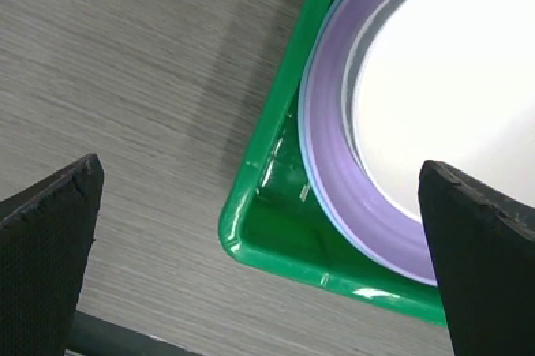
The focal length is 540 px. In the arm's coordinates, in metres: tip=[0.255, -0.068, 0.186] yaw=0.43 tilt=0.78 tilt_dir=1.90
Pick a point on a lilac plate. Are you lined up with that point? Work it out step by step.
Lilac plate: pixel (388, 236)
Going straight down, the gripper lands at: (240, 106)
Offset right in the image ≈ 0.070 m
Offset up in the image ≈ -0.058 m
Image right, in the arm's axes = (cos(yaw), sin(yaw)) = (cos(0.43), sin(0.43)) = (0.909, 0.417)
Image up, in the arm's axes = (-sin(yaw), cos(yaw)) = (-0.417, 0.909)
Move = offset right * image right + offset up * image up = 0.070 * (0.909, 0.417) + (-0.058) * (-0.417, 0.909) = (0.088, -0.024) m
Target = tip + move = (0.255, -0.068) + (0.088, -0.024) = (0.343, -0.092) m
Distance to move = sqrt(0.088^2 + (-0.024)^2) = 0.091 m
Lined up (within 0.02 m)? 0.091 >= 0.02, so no
